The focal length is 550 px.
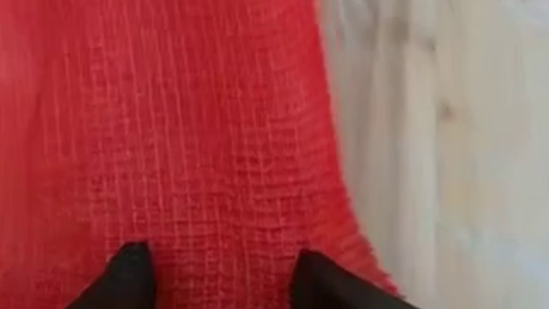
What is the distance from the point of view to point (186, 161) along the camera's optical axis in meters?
0.114

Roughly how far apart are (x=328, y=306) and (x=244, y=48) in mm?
59

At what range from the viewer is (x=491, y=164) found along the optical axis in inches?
4.70

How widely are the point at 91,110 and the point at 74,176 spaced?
1.5 centimetres

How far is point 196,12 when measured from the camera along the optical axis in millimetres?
122

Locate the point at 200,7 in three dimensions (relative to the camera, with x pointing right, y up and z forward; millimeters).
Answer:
(-17, 32, 122)

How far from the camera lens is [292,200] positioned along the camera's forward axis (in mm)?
115

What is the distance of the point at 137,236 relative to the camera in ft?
0.359

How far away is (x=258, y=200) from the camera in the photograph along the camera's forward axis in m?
0.114

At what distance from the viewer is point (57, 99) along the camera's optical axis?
113mm

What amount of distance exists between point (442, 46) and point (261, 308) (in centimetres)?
6.6

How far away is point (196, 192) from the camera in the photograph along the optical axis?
4.45 inches

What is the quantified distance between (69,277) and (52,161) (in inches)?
0.96

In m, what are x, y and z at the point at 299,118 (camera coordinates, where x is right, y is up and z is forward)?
(0.005, 0.007, 0.119)

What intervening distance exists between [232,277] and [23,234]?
4.4cm

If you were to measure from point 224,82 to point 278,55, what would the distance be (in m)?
0.013

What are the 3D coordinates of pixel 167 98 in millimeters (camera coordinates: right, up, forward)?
(-23, 12, 117)

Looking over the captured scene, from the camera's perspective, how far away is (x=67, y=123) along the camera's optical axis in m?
0.112
